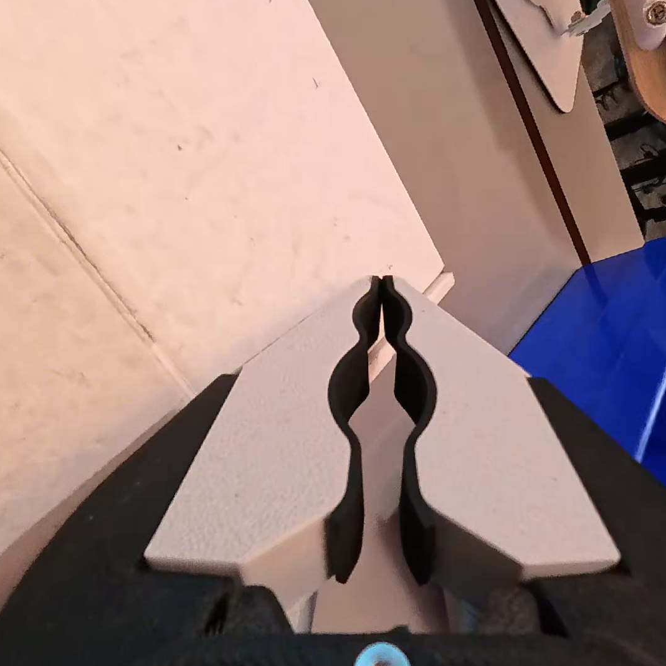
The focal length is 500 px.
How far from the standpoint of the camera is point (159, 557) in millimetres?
67

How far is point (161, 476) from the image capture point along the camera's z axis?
0.08 m

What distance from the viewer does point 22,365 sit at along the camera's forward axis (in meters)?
0.10

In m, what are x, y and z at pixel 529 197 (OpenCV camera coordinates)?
(0.144, -0.099, 0.350)

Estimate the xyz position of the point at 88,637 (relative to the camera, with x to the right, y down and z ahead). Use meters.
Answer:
(-0.027, 0.034, 0.060)

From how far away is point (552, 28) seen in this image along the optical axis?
41.4 centimetres

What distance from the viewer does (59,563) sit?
6.8 cm

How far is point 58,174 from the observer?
0.338 ft

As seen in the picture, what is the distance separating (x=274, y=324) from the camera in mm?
128

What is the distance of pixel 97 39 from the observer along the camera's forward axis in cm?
11.1

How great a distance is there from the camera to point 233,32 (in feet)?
0.44
